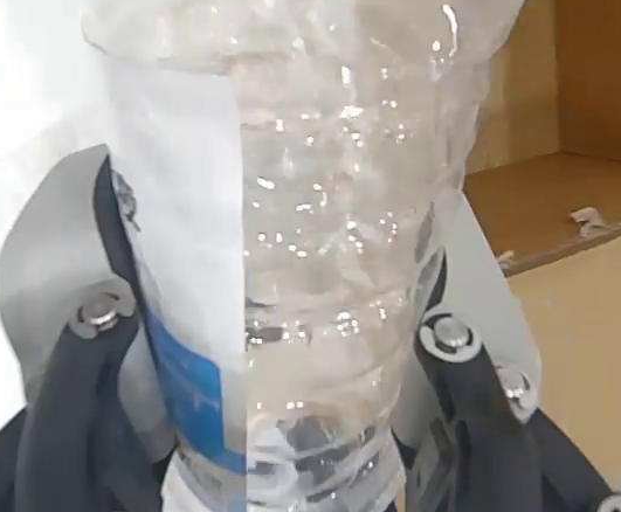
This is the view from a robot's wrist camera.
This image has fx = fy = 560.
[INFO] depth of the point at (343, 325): 9 cm
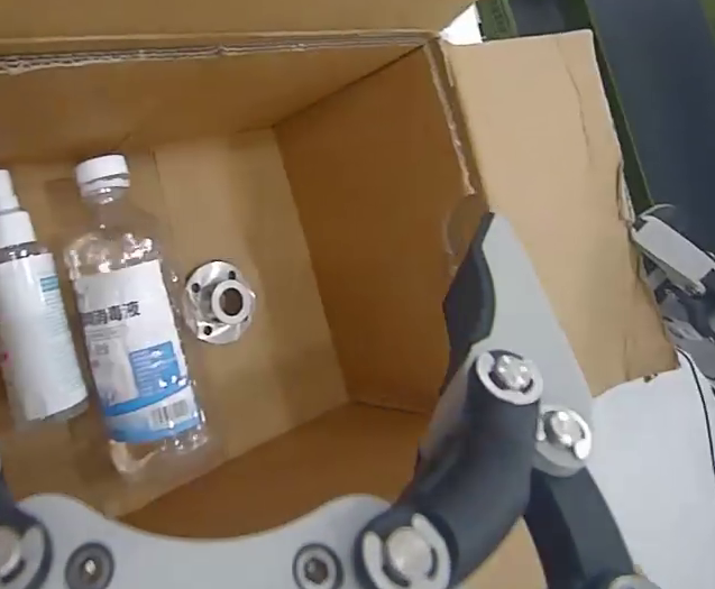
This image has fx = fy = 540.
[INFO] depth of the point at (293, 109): 37 cm
